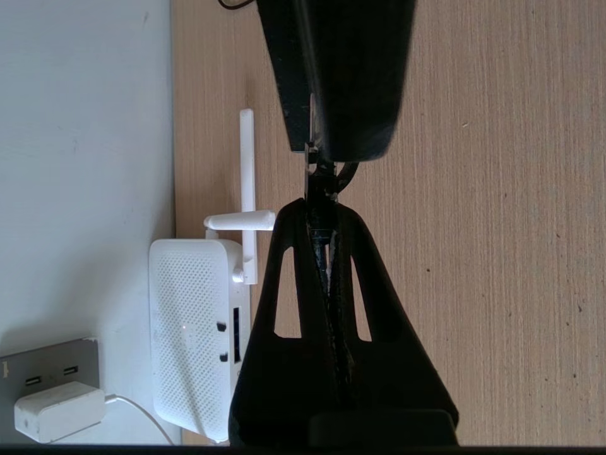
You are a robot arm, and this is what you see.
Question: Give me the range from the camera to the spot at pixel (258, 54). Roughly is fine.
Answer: Roughly 425 mm

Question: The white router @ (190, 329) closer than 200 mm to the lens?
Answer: No

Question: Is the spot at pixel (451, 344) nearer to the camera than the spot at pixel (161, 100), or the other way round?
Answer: The spot at pixel (451, 344)

